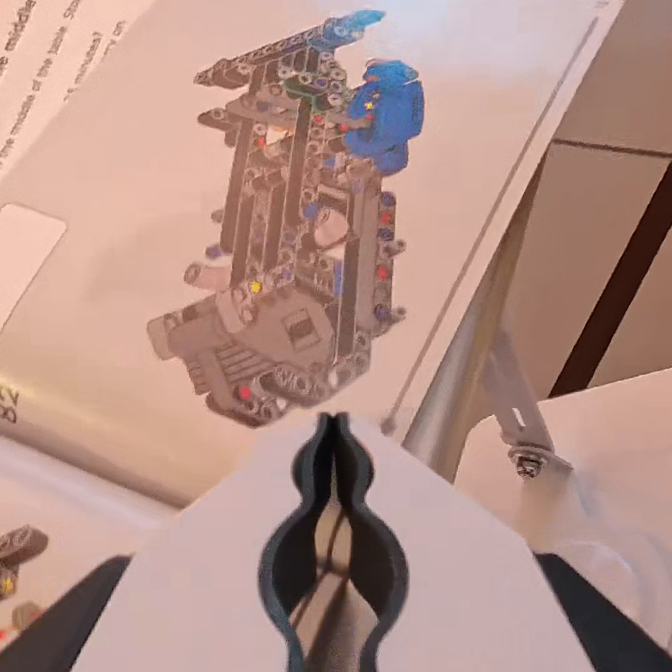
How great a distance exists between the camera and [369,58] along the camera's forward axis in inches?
8.28

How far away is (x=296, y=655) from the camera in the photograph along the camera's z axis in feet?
0.241

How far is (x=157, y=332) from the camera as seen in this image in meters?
0.164

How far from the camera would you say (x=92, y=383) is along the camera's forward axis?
15.9 centimetres

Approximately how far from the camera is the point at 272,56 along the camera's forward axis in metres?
0.214
